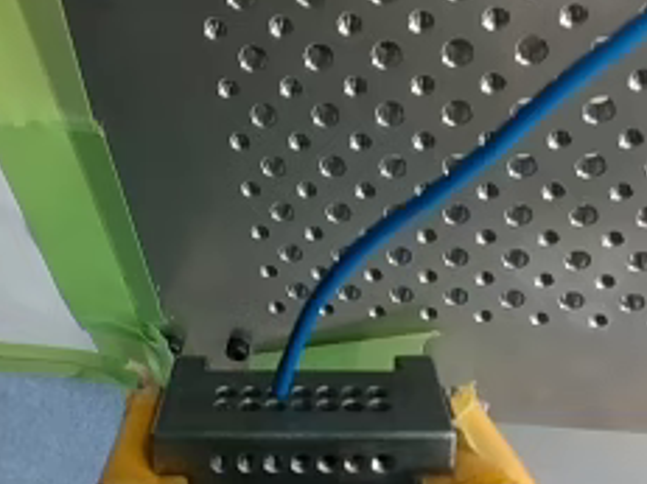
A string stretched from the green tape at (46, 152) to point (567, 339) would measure 0.21 metres.
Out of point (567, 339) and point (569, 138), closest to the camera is point (569, 138).
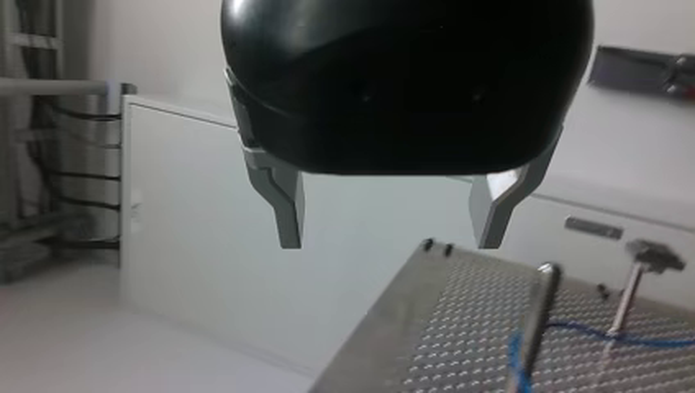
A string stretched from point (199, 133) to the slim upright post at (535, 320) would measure 1.28 metres.
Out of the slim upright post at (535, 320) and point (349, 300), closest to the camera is the slim upright post at (535, 320).
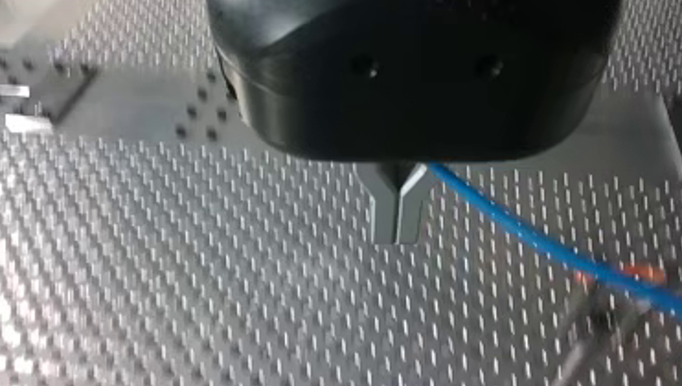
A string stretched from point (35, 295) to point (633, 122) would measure 0.52 metres.
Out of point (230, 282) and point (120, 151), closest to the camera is point (230, 282).
